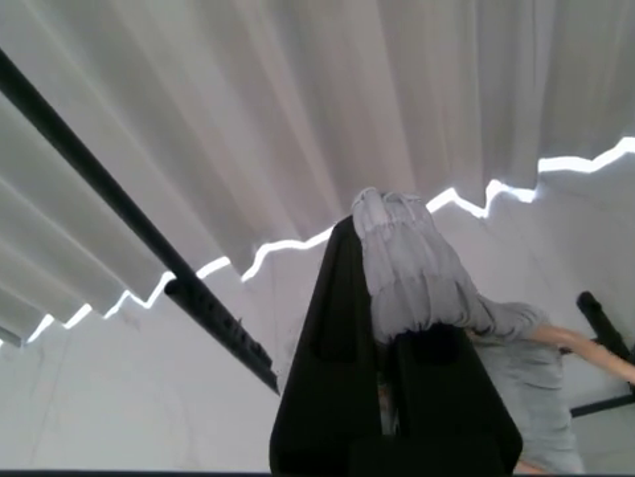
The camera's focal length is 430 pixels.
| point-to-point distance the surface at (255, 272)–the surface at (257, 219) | 0.2 metres. |
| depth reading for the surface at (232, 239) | 1.4 metres. |
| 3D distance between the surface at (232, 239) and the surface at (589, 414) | 1.1 metres. |
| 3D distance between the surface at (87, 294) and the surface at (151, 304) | 0.2 metres. |
